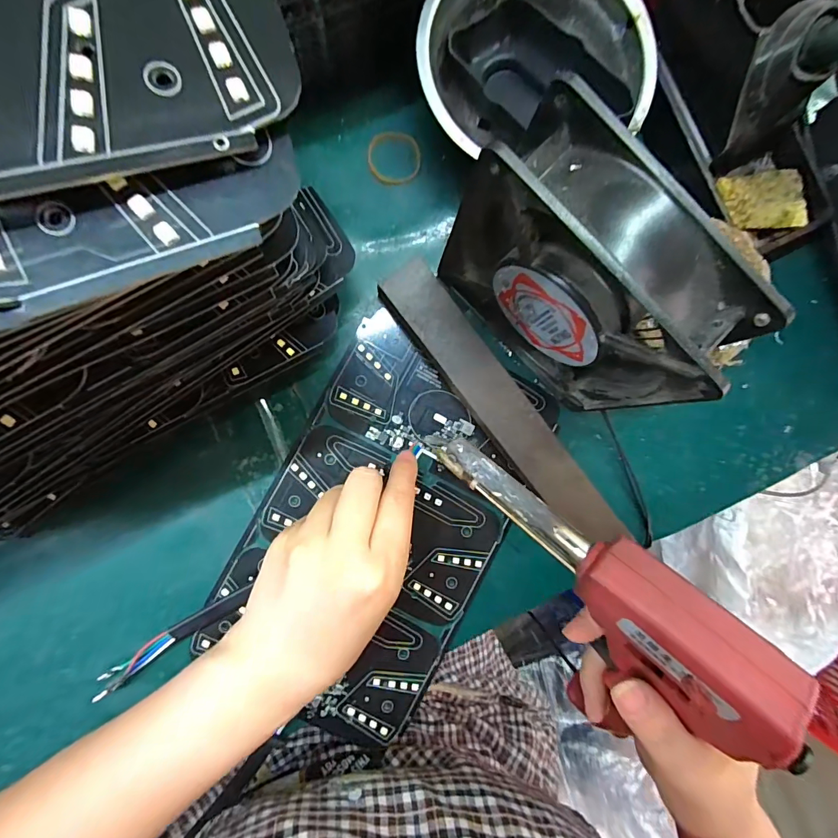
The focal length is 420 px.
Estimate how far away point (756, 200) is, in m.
0.246
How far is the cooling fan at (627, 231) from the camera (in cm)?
20.0
